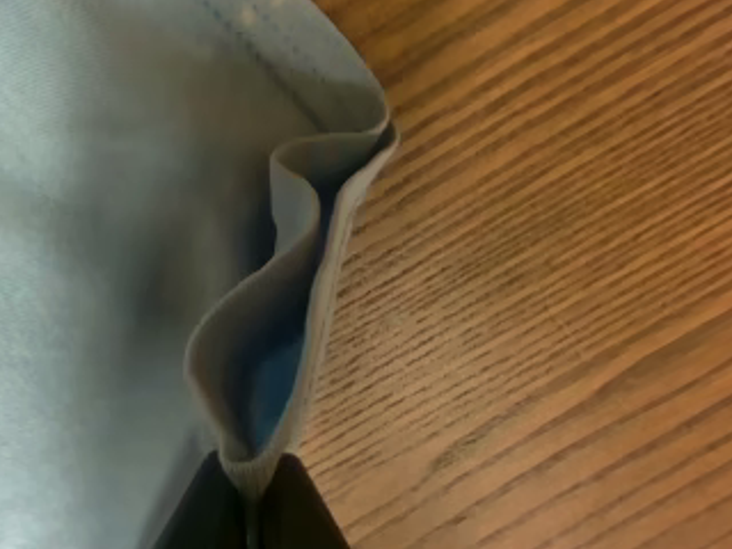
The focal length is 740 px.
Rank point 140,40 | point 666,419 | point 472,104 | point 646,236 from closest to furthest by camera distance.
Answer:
point 140,40 → point 472,104 → point 646,236 → point 666,419

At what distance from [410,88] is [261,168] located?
0.035 meters

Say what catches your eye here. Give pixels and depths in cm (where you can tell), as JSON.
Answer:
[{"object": "hem", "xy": [300, 236]}, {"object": "counter", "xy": [623, 156], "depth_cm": 17.3}]

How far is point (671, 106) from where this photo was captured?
6.70 inches

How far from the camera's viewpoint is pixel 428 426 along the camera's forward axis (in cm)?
19.0

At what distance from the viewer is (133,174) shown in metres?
0.149

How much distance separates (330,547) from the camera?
0.227 feet

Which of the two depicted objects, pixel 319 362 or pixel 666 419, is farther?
pixel 666 419

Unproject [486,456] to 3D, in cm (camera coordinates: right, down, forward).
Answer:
(2.9, 4.6, 19.8)

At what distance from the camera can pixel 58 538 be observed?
180mm

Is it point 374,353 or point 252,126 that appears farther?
point 374,353

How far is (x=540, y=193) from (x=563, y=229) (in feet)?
0.036

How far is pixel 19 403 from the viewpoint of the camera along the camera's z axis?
164 mm

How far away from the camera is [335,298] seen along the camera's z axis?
6.71 inches

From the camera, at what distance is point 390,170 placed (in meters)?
0.161

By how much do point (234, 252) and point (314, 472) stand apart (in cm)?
6.3

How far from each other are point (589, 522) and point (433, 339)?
0.075 meters

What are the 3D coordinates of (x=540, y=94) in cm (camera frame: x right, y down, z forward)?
(3.6, -3.8, 16.2)
